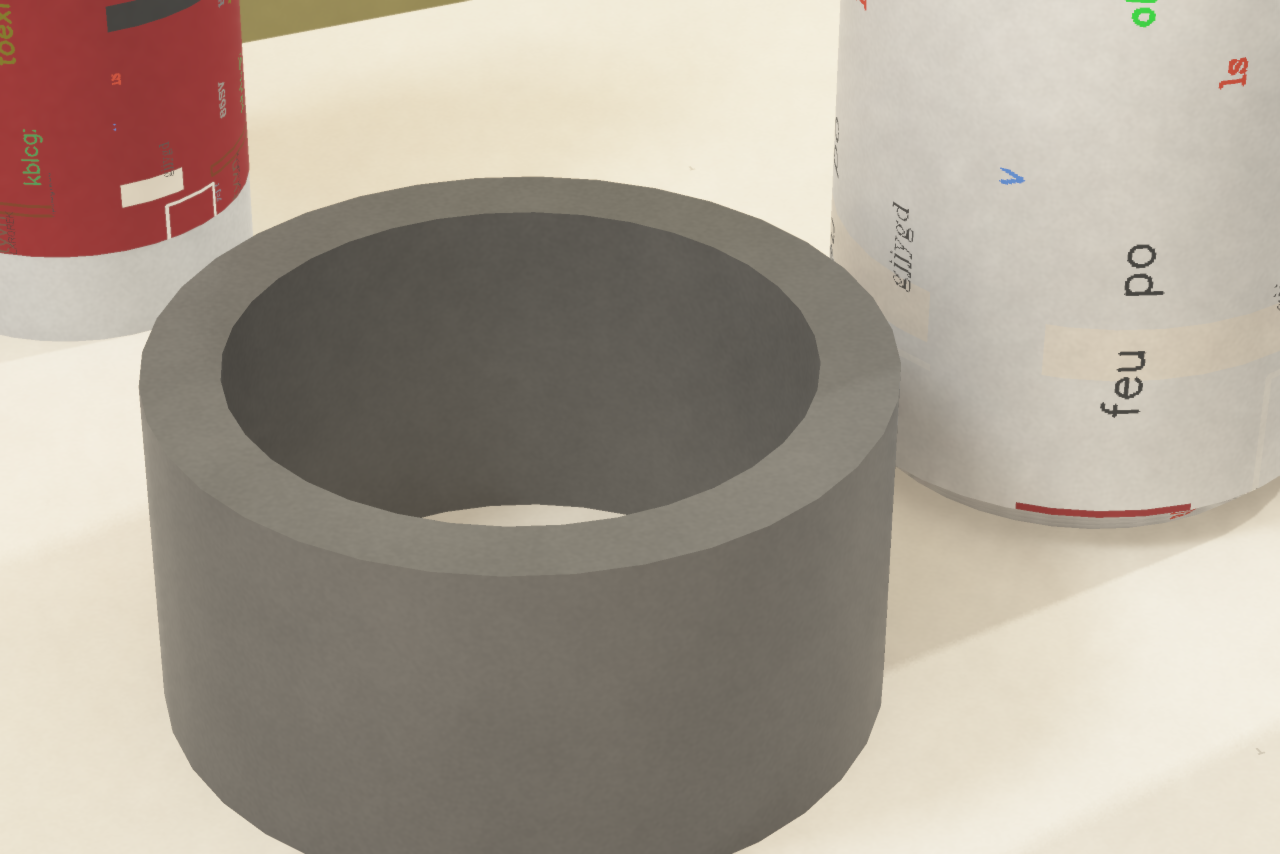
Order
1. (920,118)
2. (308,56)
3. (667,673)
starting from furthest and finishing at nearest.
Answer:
(308,56)
(920,118)
(667,673)

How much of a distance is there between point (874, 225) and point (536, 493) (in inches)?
2.45

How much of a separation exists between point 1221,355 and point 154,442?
0.148 m

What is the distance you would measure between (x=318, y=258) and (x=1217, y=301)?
12.1 centimetres

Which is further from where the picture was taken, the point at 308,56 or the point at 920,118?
the point at 308,56

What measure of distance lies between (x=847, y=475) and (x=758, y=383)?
0.169 feet

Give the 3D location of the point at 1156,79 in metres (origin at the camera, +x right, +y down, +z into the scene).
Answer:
(0.067, -0.045, 0.446)

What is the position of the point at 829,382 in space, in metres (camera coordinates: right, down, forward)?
(0.024, -0.006, 0.433)

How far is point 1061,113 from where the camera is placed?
17.71 inches

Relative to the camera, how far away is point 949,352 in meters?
0.477

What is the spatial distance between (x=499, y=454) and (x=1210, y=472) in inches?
3.95

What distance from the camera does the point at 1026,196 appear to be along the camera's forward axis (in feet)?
1.502

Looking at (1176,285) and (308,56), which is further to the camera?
(308,56)

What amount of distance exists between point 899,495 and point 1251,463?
0.050 m

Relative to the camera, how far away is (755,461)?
471 mm

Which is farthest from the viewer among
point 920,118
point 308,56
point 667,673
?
point 308,56

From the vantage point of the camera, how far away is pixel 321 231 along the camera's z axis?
464mm

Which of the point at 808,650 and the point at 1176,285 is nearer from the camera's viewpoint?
the point at 808,650

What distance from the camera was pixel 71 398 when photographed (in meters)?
0.518

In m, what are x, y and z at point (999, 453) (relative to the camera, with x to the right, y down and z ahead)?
(0.050, 0.004, 0.480)

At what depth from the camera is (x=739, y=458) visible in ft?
1.557

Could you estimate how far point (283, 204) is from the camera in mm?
569

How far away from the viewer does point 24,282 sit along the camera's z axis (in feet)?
1.728
